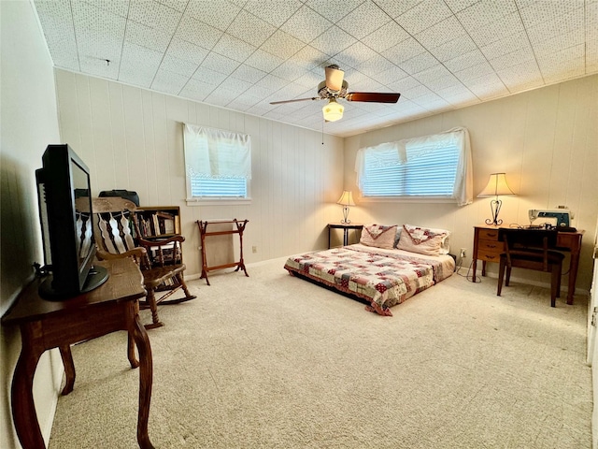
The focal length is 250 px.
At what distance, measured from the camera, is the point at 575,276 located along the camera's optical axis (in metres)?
2.52

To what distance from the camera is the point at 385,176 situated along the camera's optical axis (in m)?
4.57

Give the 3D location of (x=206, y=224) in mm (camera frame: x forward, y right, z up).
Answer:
(3531, -1315, -7)

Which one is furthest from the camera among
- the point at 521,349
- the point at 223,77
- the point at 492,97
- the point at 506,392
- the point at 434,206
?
the point at 434,206

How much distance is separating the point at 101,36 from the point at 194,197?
1.85 metres

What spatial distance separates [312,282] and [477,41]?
291 centimetres

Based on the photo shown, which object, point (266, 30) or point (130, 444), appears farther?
point (266, 30)

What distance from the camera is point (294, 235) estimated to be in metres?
4.66

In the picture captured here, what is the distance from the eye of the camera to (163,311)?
2.46 metres

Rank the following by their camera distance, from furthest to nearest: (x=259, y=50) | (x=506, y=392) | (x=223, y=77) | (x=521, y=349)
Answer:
1. (x=223, y=77)
2. (x=259, y=50)
3. (x=521, y=349)
4. (x=506, y=392)

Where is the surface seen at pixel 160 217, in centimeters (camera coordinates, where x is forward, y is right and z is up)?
(300, -168, 8)

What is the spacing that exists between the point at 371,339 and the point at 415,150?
3305 millimetres

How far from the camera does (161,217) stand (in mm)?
3006

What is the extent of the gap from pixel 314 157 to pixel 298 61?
8.10 feet

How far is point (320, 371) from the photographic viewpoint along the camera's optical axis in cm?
160

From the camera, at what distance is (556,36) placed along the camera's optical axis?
2008 millimetres

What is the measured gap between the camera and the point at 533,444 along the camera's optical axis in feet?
3.67

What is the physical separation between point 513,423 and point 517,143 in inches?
131

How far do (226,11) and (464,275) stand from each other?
4070mm

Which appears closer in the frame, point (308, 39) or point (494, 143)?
point (308, 39)

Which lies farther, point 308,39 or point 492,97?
point 492,97

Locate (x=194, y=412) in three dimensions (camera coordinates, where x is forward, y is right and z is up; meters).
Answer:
(1.30, -0.55, -0.99)

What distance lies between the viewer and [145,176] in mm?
3062
